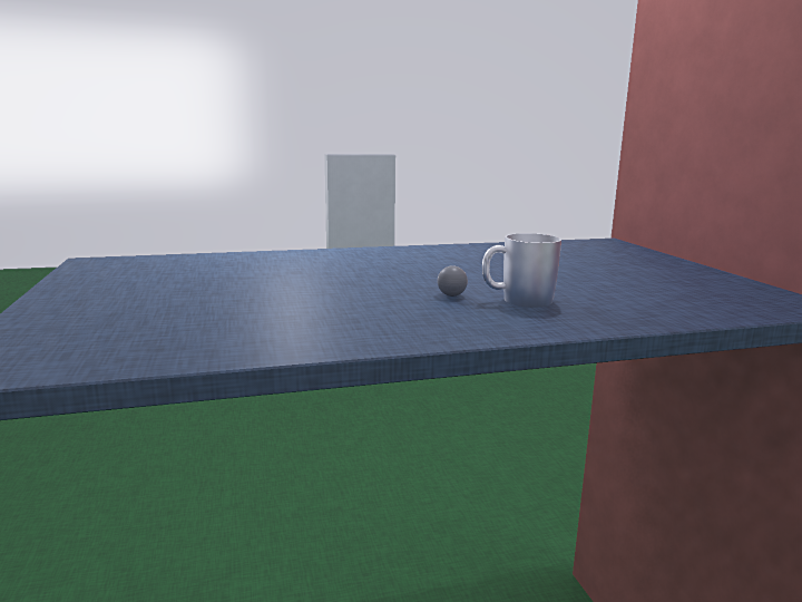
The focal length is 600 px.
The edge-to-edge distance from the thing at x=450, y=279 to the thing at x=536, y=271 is 2.6 cm.
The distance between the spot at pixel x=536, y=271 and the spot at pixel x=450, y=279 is 11.6 cm.
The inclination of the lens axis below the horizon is 16°.
